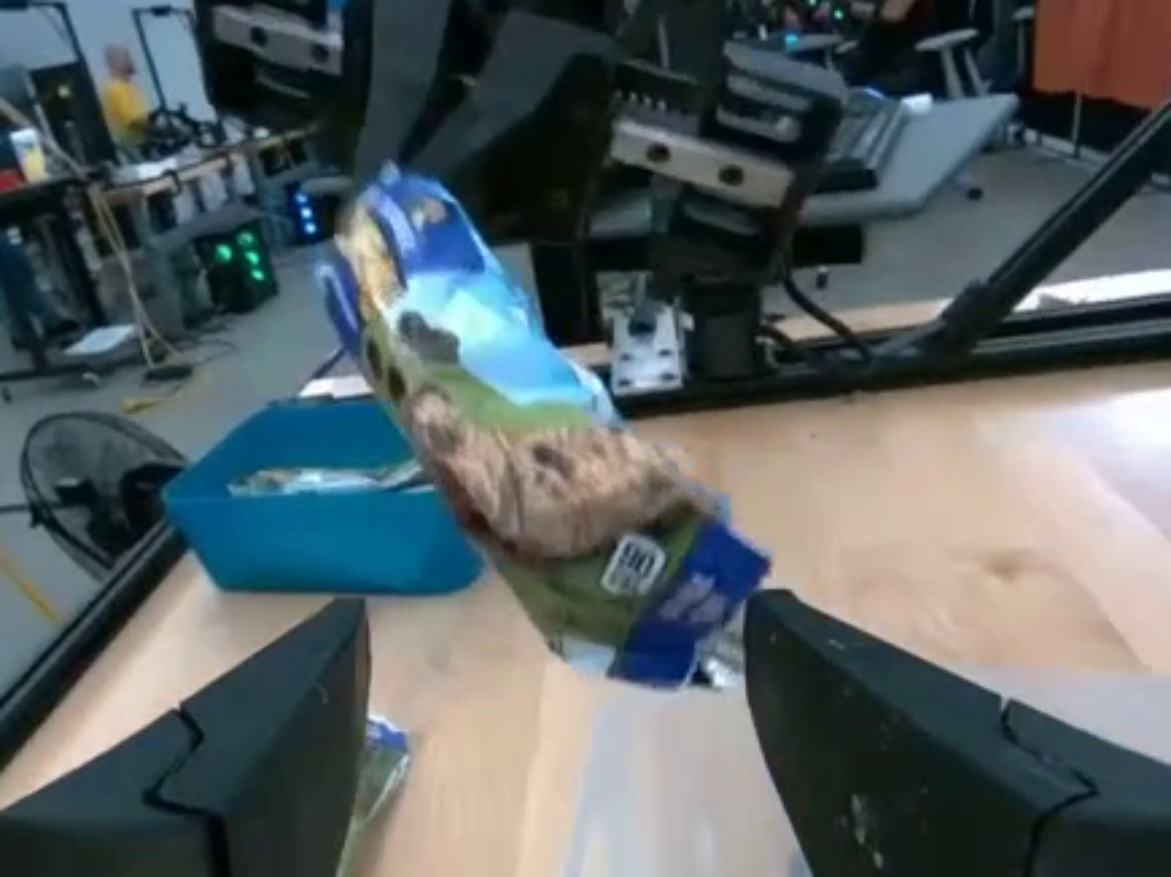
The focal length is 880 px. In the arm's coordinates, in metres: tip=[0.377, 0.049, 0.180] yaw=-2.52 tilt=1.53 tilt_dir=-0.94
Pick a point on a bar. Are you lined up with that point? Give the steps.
Bar: at (518, 437)
Where the gripper would land, going straight down: below the picture
Gap right in the picture ≈ -0.001 m
Gap up in the picture ≈ 0.023 m
Picture right, in the arm's axes = (cos(yaw), sin(yaw)) = (cos(-2.52), sin(-2.52)) = (-0.813, -0.582)
Picture up, in the arm's axes = (-sin(yaw), cos(yaw)) = (0.582, -0.813)
Move = gap right × picture right + gap up × picture up = -0.001 × (-0.813, -0.582) + 0.023 × (0.582, -0.813) = (0.014, -0.018) m
Target = tip + move = (0.377, 0.049) + (0.014, -0.018) = (0.391, 0.031) m
Length of the move = √(0.014² + (-0.018)²) = 0.023 m
Lined up (within 0.02 m)? 0.023 ≥ 0.02, so no
